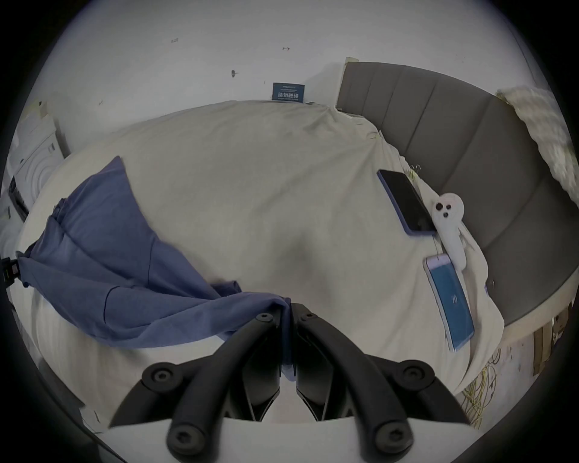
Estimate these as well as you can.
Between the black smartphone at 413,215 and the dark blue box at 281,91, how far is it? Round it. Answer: 95 cm
